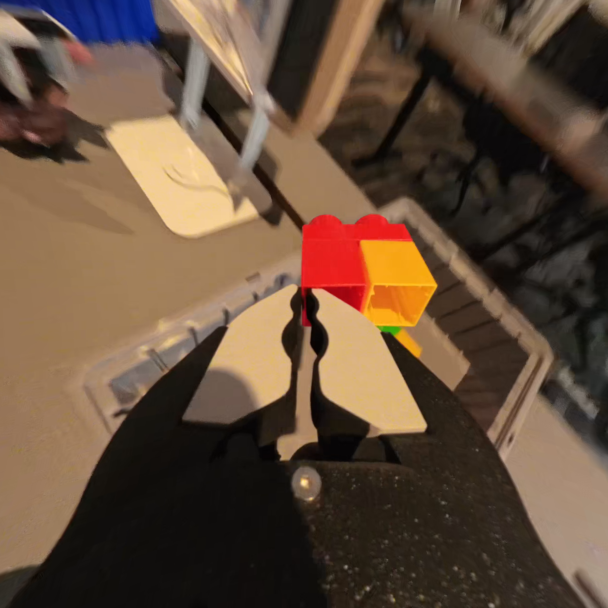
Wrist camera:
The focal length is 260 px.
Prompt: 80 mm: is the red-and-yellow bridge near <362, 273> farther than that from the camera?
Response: Yes

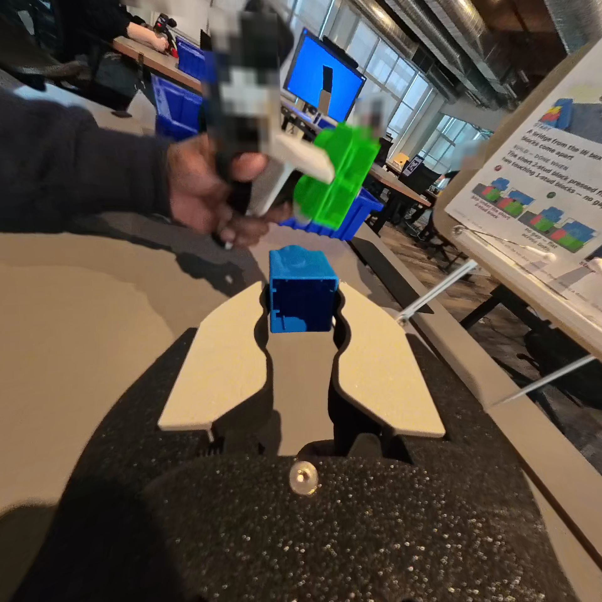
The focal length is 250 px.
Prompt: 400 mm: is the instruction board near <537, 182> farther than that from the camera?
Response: No

